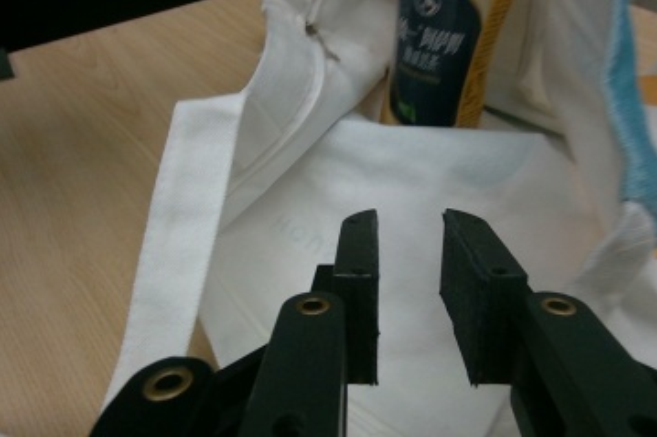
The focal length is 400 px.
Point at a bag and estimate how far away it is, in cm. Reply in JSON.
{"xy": [284, 159], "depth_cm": 19.3}
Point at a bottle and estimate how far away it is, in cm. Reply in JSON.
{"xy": [449, 28], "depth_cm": 17.6}
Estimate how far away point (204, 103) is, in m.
0.156
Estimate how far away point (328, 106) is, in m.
0.199
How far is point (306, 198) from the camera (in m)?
0.203
